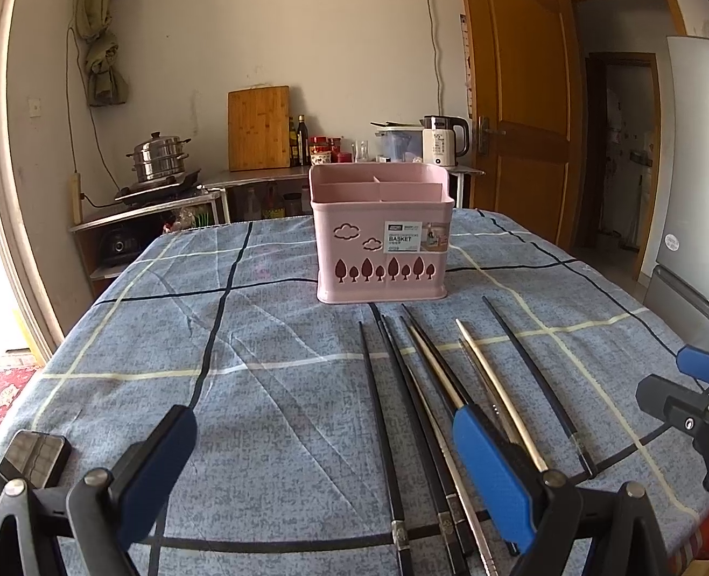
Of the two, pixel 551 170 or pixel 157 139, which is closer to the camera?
pixel 157 139

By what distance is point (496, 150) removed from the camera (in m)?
1.42

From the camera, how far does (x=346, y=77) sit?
58.32 inches

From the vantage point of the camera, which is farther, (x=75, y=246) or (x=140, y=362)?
(x=75, y=246)

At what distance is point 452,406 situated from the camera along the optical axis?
219 millimetres

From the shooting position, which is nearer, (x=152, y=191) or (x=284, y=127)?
(x=152, y=191)

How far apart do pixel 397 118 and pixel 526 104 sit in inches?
27.72

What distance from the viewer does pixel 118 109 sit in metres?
1.25

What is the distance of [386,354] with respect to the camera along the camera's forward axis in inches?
11.01

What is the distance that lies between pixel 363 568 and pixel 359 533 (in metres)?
0.02

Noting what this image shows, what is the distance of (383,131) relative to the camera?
147.7cm

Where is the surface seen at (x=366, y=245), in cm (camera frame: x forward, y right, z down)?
(33.8, 1.2, -4.4)

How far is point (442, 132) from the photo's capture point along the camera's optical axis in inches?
49.35

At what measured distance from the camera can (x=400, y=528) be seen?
0.14 metres

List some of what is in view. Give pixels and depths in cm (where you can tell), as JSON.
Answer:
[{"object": "dark phone", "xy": [34, 456]}, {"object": "blue checked cloth", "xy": [247, 376], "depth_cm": 25.1}, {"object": "steel pot", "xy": [158, 157], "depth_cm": 117.7}, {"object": "pink divided utensil basket", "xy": [380, 238], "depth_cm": 33.5}]

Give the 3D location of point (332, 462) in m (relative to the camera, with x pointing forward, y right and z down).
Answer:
(0.181, -0.012, 0.106)

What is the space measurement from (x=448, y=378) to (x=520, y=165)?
1624 millimetres

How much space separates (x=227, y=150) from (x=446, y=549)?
1.78 metres
